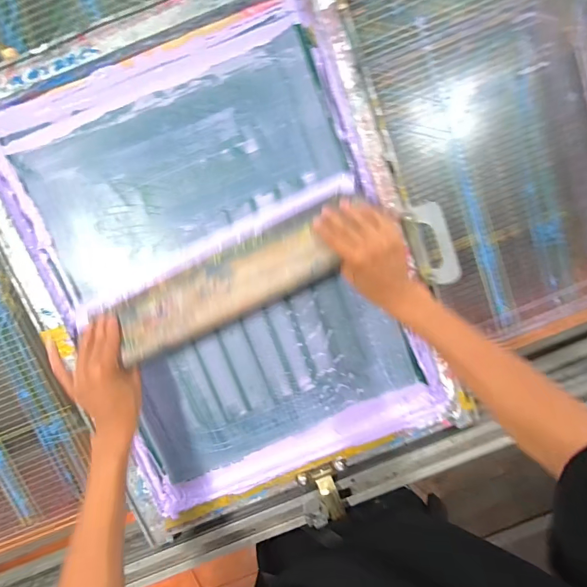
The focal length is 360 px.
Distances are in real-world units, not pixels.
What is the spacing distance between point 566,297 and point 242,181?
0.56m

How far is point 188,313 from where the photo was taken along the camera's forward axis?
48.1 cm

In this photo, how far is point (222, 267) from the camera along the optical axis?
0.51m

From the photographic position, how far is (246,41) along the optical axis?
52.0cm

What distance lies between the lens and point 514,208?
1.981 ft

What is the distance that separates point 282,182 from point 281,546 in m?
0.58

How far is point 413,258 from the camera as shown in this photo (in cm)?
56.1

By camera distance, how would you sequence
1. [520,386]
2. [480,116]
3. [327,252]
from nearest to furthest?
[520,386], [327,252], [480,116]

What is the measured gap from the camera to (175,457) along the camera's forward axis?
57.7 centimetres

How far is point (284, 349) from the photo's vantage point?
1.902 feet

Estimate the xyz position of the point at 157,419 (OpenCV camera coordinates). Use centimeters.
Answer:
(-22.5, 20.7, 56.8)

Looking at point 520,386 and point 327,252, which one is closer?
point 520,386

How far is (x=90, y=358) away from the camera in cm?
45.7

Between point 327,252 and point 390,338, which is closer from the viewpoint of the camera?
point 327,252

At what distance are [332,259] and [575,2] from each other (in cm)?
53.9

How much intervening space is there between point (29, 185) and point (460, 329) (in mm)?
617

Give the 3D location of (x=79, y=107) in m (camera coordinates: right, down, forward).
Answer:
(-0.307, -0.264, 0.505)

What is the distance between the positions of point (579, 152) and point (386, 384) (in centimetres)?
47.1

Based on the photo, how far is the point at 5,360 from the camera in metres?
0.53

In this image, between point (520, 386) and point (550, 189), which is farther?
point (550, 189)

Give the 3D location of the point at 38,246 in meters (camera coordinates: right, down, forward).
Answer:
(-0.380, -0.069, 0.512)

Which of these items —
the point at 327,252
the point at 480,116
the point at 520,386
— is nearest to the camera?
the point at 520,386

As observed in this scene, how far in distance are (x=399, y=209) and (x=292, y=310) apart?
218 millimetres
